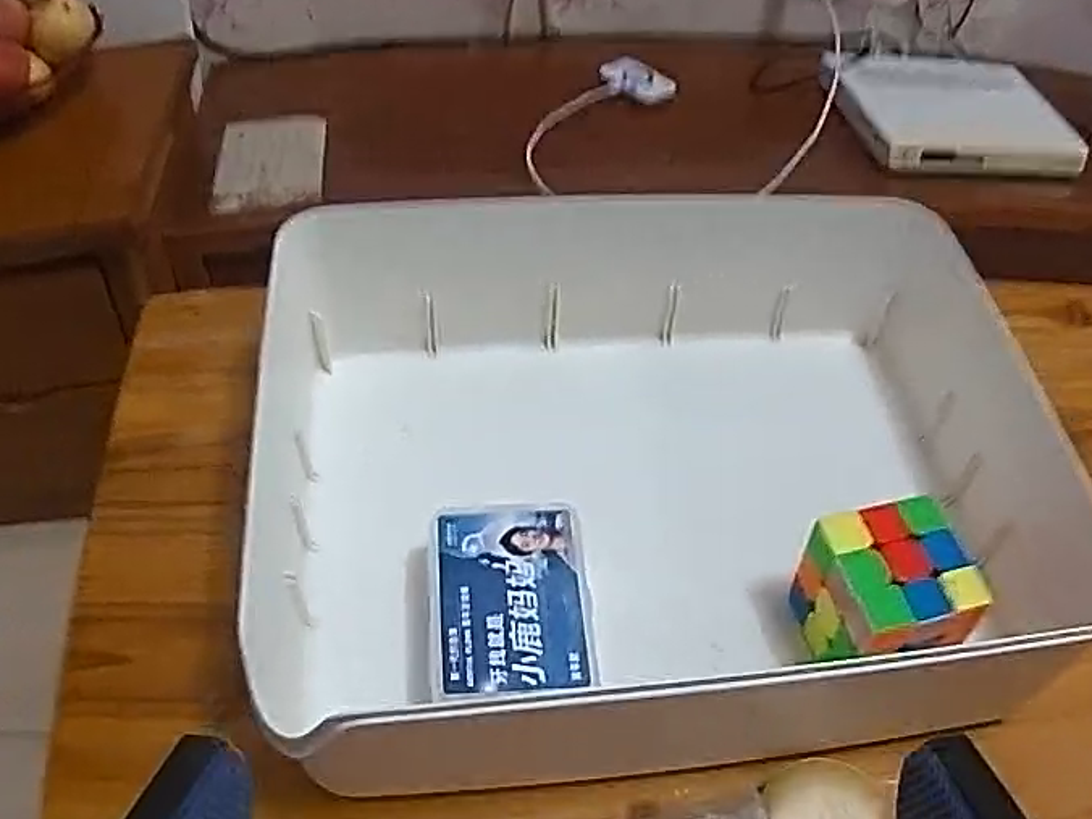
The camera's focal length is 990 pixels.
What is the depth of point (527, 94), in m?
1.157
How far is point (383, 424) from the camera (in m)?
0.448
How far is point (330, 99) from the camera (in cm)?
113.5
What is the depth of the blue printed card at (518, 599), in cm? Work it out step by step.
Actual size ≈ 5.5 cm
Endpoints: (434, 606), (586, 594)
Size in the image = √((586 - 434)² + (606 - 594)²) = 152 px
Distance from the camera = focal length × actual size / size in the image = 990 × 5.5 / 152 = 35.8 cm
